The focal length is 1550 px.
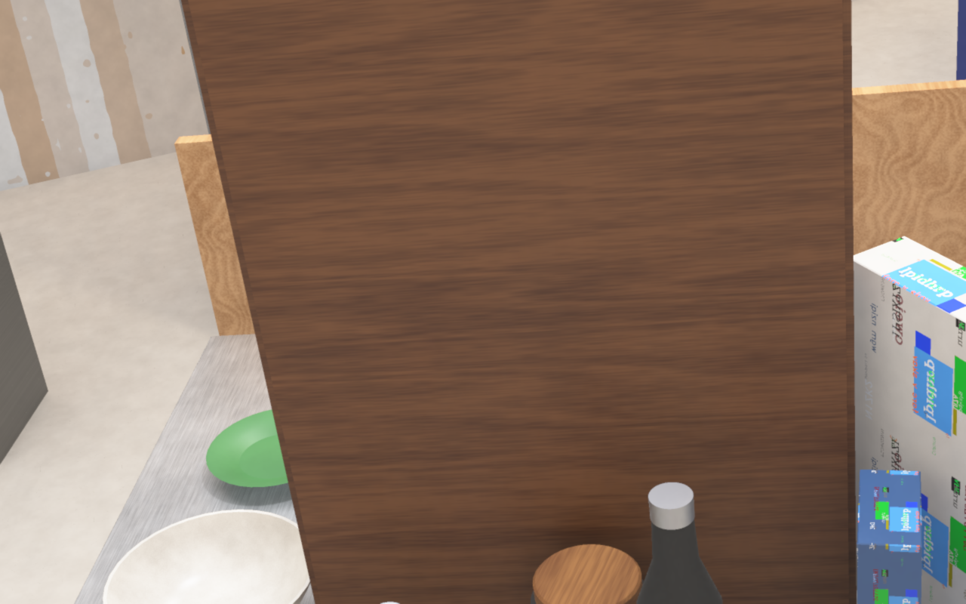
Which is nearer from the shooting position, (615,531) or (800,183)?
(800,183)

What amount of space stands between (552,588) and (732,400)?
194 millimetres

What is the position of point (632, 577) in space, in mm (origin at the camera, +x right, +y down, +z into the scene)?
(112, 205, 1158)

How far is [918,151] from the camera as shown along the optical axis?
165.0 cm

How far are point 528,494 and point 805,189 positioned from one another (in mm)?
326

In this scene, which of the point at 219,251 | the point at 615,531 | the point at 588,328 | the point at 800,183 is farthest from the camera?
the point at 219,251

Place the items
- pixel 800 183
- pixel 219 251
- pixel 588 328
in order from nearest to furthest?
pixel 800 183
pixel 588 328
pixel 219 251

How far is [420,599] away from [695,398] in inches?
11.58

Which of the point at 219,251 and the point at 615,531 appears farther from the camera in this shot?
the point at 219,251

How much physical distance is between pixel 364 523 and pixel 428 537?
0.051m

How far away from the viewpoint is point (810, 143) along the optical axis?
103.7cm

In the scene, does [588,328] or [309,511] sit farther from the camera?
[309,511]

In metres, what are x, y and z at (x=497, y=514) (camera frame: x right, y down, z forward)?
(0.012, 0.166, 1.212)

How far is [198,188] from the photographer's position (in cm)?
176.8

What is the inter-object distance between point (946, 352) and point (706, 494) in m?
0.219

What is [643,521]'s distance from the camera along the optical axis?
120.2 centimetres

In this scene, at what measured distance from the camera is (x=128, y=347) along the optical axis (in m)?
3.561

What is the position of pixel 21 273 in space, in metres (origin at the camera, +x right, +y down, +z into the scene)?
(-1.183, -0.073, 3.979)

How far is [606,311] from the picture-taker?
111.4 cm

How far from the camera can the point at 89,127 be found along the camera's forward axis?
14.695 ft

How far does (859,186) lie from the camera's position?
1678 mm

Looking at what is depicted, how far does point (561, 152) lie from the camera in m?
1.057

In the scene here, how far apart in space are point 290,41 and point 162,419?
2.333 m
